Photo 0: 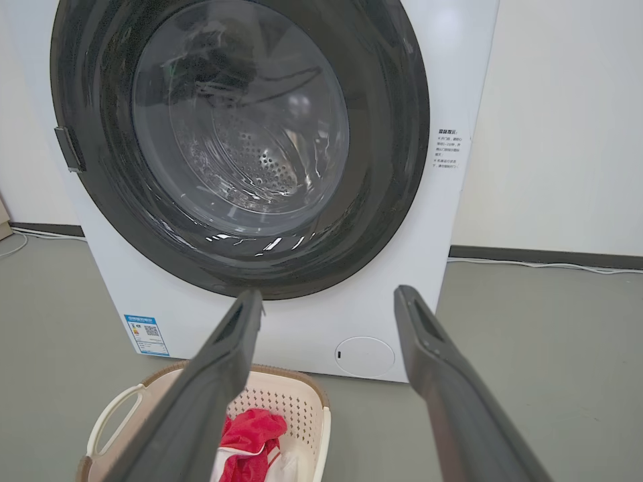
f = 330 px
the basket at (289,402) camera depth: 515 mm
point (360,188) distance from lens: 434 mm
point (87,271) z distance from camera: 1026 mm
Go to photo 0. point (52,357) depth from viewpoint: 735 mm
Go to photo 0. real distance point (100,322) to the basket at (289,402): 606 mm
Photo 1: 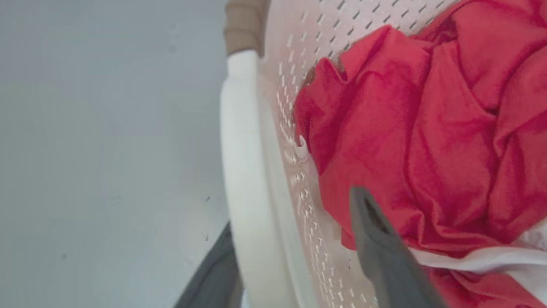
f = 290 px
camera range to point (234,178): 65 mm
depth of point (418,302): 58 mm
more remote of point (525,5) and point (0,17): point (0,17)
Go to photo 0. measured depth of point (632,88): 687 mm
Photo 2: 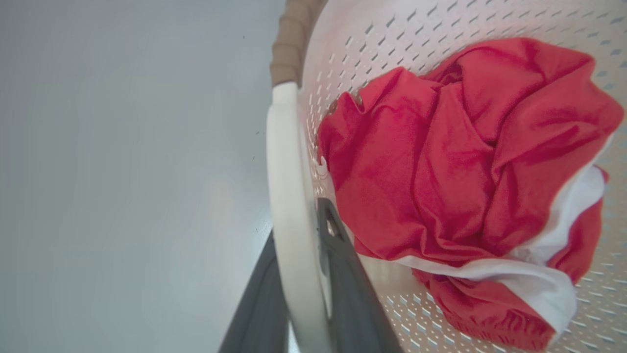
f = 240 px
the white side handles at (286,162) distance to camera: 67 mm
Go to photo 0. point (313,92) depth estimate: 422 mm
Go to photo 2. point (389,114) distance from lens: 186 mm
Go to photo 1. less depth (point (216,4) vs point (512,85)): point (512,85)
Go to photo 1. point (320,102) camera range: 190 mm
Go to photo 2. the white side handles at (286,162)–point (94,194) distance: 240 mm
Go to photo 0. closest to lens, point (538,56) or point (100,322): point (538,56)
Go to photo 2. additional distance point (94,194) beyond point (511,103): 59 mm
